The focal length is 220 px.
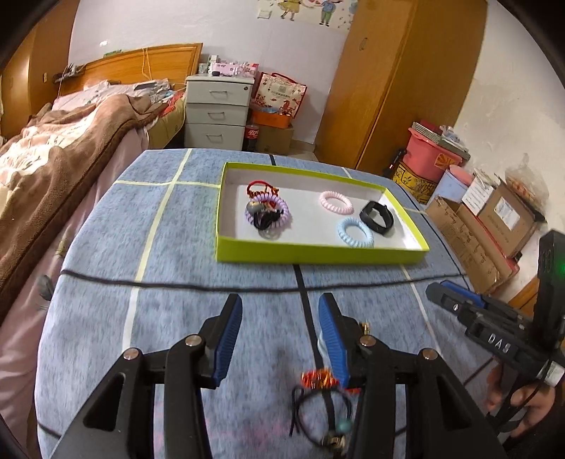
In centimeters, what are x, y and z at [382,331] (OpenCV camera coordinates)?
(10.4, 8.8, 18.7)

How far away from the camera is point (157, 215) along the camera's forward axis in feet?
0.74

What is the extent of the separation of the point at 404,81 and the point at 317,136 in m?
1.02

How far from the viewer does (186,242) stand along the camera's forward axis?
21.0cm

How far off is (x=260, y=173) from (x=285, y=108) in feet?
4.54

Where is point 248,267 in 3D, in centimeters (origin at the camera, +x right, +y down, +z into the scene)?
(-3.0, 2.4, 20.8)

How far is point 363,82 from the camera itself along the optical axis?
3.020 feet

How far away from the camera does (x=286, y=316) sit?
18.0cm

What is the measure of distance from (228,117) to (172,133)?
13.79 inches

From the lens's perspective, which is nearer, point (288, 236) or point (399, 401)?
point (399, 401)

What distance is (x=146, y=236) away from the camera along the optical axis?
0.663 ft

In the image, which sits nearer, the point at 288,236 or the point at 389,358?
the point at 389,358

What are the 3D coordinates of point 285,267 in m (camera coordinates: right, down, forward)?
(0.006, 0.025, 0.218)

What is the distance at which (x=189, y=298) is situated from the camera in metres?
0.17

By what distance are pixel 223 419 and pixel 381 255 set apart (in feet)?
0.75

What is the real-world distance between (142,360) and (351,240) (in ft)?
0.81

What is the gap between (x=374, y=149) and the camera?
3.263 feet

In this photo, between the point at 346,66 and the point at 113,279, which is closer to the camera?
the point at 113,279

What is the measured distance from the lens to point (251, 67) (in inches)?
44.27

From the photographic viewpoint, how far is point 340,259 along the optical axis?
22.6cm

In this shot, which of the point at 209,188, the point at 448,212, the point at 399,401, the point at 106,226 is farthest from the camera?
the point at 448,212

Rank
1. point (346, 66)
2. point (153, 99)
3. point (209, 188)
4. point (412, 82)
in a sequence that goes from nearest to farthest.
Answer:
point (209, 188) → point (412, 82) → point (153, 99) → point (346, 66)

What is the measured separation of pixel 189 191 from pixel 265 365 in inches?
9.10
